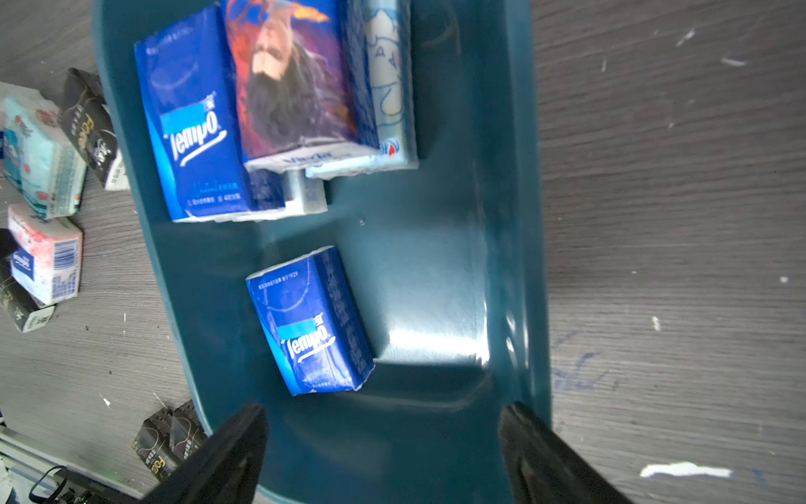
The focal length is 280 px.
[INFO] the blue packet measured width (centimeters): 5.3
[INFO] the blue packet depth value (centimeters): 15.3
